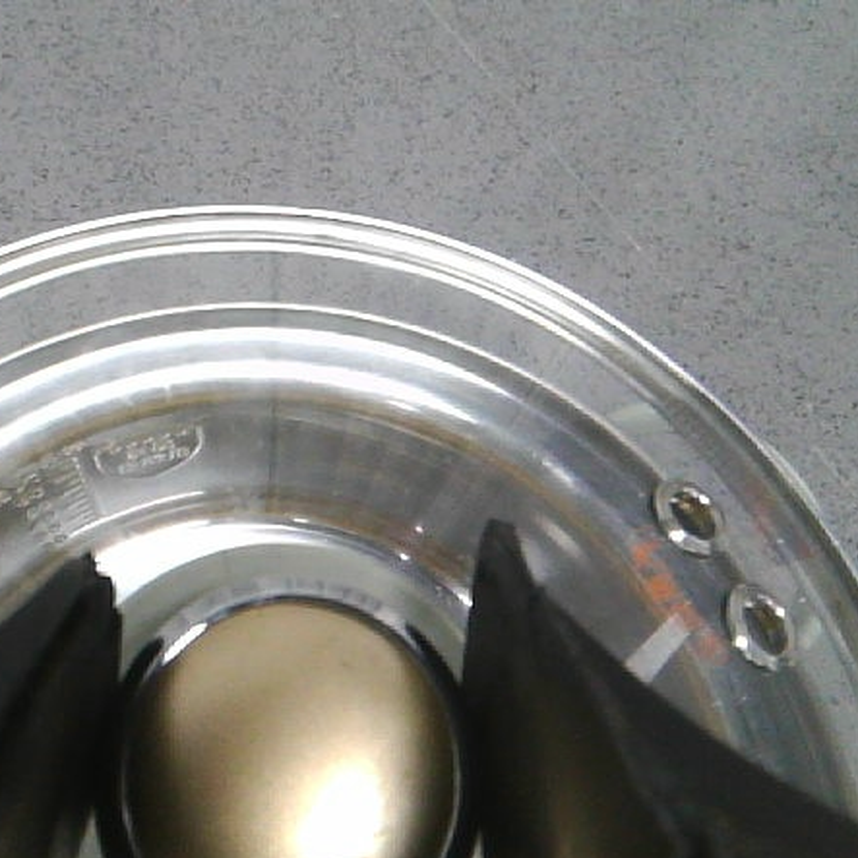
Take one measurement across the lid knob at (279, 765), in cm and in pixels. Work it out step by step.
Real size ≈ 3.7 cm
Endpoints: (122, 765), (461, 765)
Size in pixels = 461 − 122 = 339 px
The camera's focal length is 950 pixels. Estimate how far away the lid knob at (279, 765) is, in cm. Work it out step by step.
Depth = focal length × real size / size in pixels = 950 × 3.7 / 339 = 10.4 cm
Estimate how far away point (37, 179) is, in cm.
41.9
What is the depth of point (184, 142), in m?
0.435
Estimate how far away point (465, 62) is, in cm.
47.0
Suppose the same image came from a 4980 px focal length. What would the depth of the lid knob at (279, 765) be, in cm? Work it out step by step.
Depth = focal length × real size / size in pixels = 4980 × 3.7 / 339 = 54.4 cm
